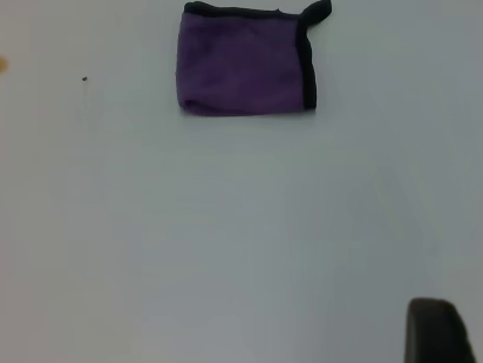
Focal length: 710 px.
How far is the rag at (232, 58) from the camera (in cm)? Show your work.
True size ≈ 11.0 cm
Opposite edges: (177, 59), (310, 57)
Apparent size = √((310 − 177)² + (59 − 57)²) = 133 px
Distance from the camera = focal length × true size ÷ apparent size = 710 × 11.0 ÷ 133 = 58.7 cm
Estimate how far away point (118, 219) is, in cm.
52.3
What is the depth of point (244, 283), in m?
0.498
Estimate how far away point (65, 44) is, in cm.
60.9
